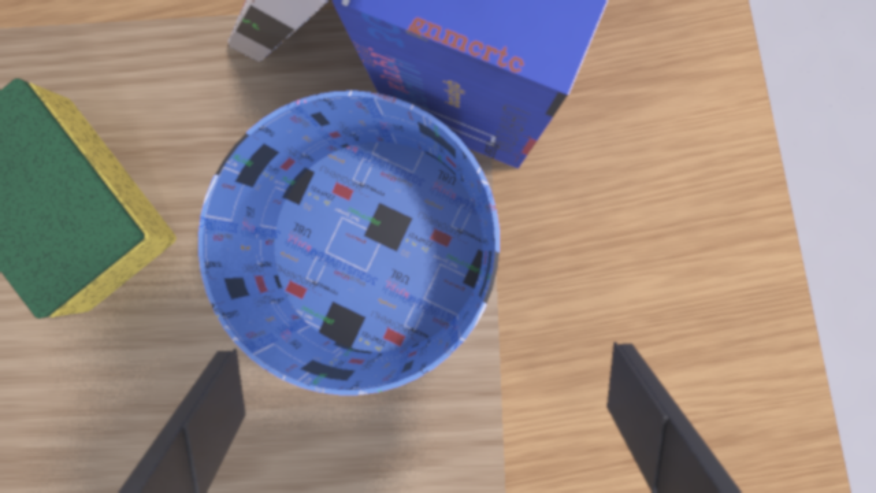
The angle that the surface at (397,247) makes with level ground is 0 degrees.
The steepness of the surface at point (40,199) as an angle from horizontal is 0 degrees.
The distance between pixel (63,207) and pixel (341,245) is 0.126 m.
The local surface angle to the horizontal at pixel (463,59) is 89 degrees.
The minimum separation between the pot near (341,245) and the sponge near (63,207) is 0.049 m.
